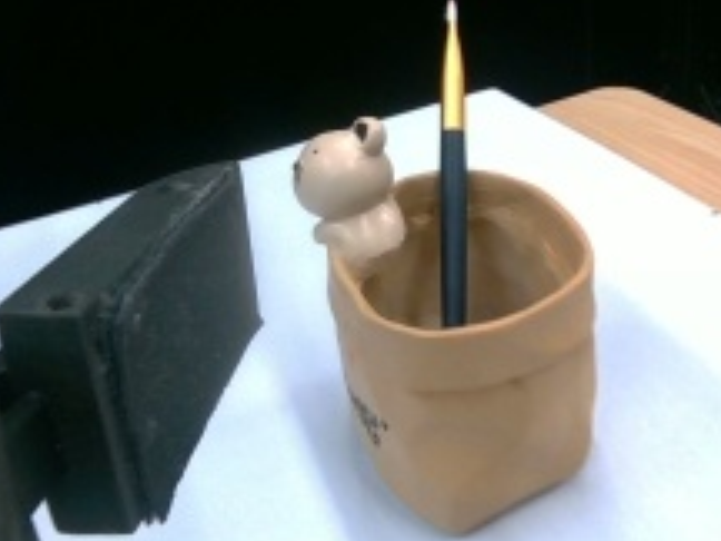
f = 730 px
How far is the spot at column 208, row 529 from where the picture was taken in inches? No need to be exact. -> ~9 inches
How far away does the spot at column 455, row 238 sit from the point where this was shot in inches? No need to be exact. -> ~7 inches
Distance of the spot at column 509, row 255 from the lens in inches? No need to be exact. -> ~9 inches
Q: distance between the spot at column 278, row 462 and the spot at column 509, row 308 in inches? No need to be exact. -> ~3 inches
